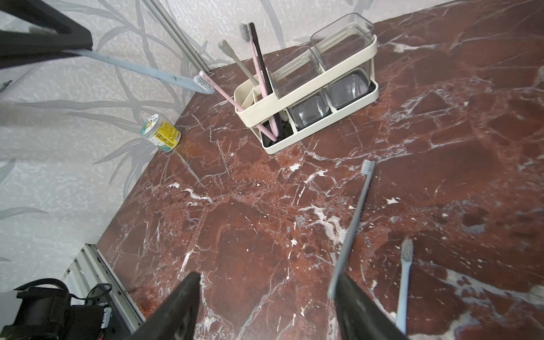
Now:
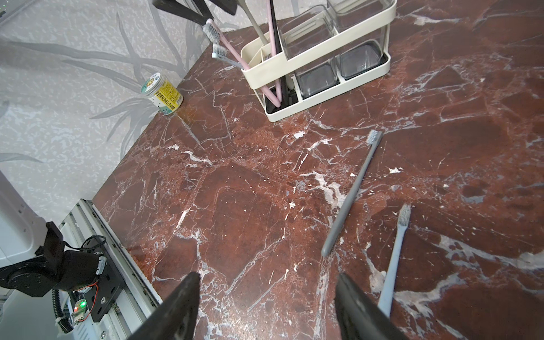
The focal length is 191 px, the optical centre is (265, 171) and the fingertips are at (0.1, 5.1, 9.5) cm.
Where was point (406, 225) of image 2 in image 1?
[410, 260]
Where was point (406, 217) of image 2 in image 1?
[409, 252]
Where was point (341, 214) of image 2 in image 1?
[344, 251]
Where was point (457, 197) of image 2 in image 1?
[458, 227]
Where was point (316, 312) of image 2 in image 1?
out of view
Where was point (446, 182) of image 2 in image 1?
[445, 211]
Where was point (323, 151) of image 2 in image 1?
[319, 183]
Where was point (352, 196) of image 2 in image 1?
[353, 230]
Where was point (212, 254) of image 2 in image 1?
[218, 300]
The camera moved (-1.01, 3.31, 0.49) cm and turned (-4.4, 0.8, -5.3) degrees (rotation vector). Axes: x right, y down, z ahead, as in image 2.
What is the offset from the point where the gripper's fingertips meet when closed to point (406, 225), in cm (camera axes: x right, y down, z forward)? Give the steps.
Match in image 1: (410, 260)
Lens distortion: small
Without the rotation = (410, 260) rotated by (4.4, -0.8, 5.3) degrees = (393, 254)
Shift in y = 254 - 225 = 29 px
Pixels from centre = 254 - 171 = 83 px
Depth = (focal length * move down - pixels from centre * move ahead) / shift = (191 * 3.31 - 83 * 0.49) / 29 = (632.21 - 40.67) / 29 = 591.54 / 29 = 20.4 cm
Right of the camera ~ 15.1 cm
Down from the camera ~ 5.4 cm
Offset = (right, down, depth) - fingertips = (15.1, 5.4, 20.4) - (0.1, 5.1, 9.5) = (15.0, 0.3, 10.9) cm
If I closed now, would that point be between the fingertips? no
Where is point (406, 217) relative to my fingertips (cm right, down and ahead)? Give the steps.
Match in image 1: (409, 252)
Lens distortion: small, but non-square pixels can throw off triangulation
Estimated depth ~ 21.1 cm
Right of the camera ~ 15.6 cm
Down from the camera ~ 4.8 cm
Offset = (right, down, depth) - fingertips = (15.6, 4.8, 21.1) - (0.1, 5.1, 9.5) = (15.5, -0.3, 11.6) cm
If I closed now, would that point be between the fingertips? no
